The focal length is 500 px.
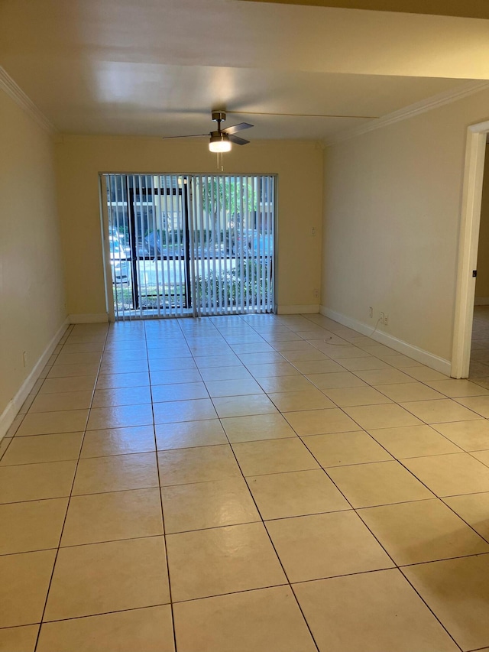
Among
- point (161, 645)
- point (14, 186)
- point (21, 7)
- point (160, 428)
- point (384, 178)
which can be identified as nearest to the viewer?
point (161, 645)

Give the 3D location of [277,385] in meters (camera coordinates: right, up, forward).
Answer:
(0.29, -0.51, 4.25)

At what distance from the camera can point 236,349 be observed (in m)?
5.45

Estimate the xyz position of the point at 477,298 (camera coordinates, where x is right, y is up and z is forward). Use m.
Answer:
(4.04, 0.48, 8.61)

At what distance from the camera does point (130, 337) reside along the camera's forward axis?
607cm

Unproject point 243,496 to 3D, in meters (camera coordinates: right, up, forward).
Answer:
(-0.01, -0.87, 2.54)

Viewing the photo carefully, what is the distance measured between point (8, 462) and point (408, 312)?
389cm

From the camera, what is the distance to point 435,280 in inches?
182

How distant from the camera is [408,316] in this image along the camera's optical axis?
511 centimetres

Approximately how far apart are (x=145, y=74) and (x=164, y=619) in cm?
362

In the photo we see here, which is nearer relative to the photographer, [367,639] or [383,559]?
[367,639]

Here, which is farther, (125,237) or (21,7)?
(125,237)

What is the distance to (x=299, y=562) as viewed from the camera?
2055 millimetres

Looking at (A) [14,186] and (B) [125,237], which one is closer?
(A) [14,186]

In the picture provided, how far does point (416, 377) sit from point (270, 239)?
3.57m

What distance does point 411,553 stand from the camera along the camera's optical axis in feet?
6.92

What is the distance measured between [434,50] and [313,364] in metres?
2.92

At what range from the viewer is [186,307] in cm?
740

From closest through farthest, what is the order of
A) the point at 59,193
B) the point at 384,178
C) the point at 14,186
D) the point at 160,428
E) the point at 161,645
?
the point at 161,645 → the point at 160,428 → the point at 14,186 → the point at 384,178 → the point at 59,193

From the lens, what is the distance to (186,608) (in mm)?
1816

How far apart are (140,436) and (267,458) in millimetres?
878

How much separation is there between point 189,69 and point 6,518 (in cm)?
318

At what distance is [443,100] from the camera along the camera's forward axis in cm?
431
